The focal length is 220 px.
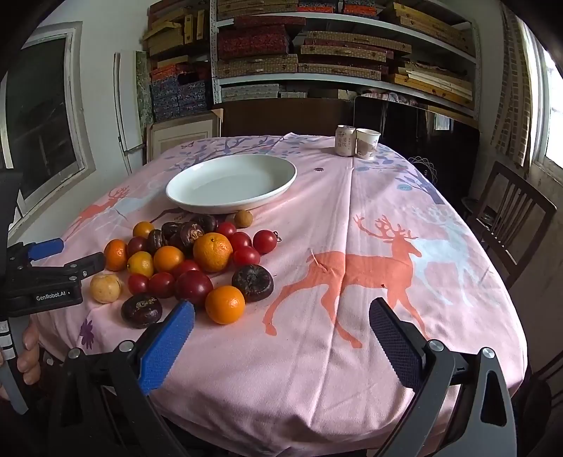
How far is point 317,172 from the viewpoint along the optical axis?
48.7 cm

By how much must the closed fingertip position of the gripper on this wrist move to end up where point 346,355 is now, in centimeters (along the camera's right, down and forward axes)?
(5.2, 6.0, 2.9)

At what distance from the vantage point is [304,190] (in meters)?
0.41

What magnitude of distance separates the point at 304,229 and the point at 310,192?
4.66 inches

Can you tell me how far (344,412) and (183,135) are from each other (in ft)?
5.41

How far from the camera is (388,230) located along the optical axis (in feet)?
1.00

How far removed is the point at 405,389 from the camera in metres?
0.12

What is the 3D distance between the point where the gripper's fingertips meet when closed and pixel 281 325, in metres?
0.07

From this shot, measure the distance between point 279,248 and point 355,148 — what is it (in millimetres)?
475

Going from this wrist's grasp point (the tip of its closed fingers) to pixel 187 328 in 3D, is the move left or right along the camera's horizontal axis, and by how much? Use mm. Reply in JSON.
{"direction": "left", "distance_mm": 52}

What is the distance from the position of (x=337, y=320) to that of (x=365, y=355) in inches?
1.75

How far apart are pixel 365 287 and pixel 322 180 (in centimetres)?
29.0

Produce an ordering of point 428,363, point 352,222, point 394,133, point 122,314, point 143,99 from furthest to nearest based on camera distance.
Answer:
point 143,99 > point 394,133 > point 352,222 > point 122,314 > point 428,363

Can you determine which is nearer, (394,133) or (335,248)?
(335,248)

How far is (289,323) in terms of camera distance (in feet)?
0.62

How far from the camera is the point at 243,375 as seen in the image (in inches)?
5.59

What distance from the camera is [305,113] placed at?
119.9cm

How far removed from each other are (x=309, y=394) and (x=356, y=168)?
0.51m

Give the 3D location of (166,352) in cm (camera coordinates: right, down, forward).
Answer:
(-5.0, 4.9, 7.5)

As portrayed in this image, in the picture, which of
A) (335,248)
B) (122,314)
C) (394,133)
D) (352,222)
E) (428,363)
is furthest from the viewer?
(394,133)

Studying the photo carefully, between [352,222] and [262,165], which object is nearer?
[352,222]

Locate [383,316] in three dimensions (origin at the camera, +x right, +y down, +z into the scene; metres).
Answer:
(0.049, 0.037, 0.093)

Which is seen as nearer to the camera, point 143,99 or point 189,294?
point 189,294

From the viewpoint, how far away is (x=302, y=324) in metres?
0.19

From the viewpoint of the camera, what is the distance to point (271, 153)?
2.027ft

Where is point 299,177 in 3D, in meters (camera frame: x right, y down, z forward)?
(0.036, -0.137, 0.462)

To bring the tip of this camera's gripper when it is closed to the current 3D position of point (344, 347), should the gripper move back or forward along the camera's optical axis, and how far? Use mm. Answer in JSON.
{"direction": "forward", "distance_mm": 35}
